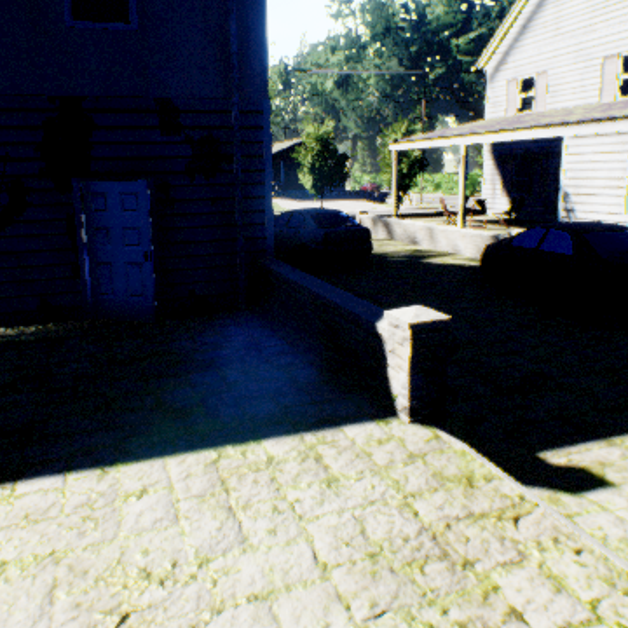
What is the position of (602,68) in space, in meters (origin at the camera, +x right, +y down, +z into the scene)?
(10.33, -8.92, 20.21)

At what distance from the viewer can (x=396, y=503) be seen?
407cm

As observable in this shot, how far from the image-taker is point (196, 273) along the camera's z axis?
933 centimetres

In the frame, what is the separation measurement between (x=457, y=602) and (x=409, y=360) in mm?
2242

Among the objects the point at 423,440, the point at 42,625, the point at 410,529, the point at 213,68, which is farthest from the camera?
the point at 213,68

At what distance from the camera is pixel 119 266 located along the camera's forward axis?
8553mm

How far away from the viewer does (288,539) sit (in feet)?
12.0

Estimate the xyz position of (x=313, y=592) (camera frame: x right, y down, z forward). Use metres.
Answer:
(-0.02, 1.53, 3.24)

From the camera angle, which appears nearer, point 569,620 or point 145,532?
point 569,620

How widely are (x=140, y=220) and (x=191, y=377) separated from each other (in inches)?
122

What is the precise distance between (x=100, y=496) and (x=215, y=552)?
1.11m

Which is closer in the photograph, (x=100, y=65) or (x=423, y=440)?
(x=423, y=440)

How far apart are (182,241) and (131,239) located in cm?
95

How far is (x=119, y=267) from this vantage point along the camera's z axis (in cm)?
856

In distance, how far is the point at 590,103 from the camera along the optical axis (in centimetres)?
2093

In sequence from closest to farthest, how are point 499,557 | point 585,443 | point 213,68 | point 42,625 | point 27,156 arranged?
point 42,625, point 499,557, point 585,443, point 27,156, point 213,68

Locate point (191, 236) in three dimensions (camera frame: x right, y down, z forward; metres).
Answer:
(-2.09, -1.33, 9.15)

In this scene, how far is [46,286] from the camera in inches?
335

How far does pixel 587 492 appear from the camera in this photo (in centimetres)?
496

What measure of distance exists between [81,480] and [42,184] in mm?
5563

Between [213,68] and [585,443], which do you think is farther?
[213,68]

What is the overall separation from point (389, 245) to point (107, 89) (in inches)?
558

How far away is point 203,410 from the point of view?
5.53 m
